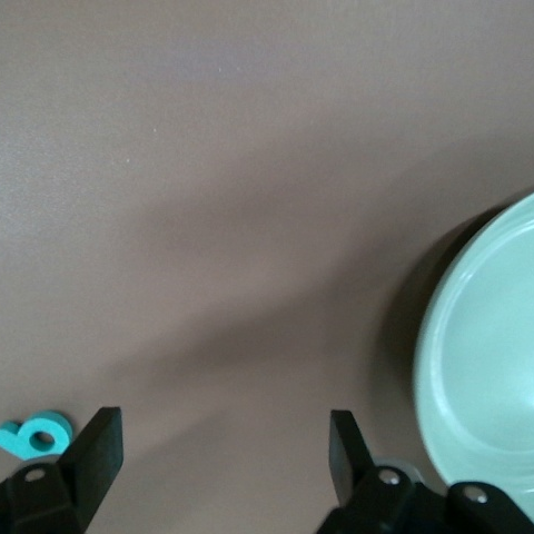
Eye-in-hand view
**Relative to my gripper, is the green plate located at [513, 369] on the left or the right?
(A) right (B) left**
(A)

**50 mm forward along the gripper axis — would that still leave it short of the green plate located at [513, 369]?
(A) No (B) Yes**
(B)

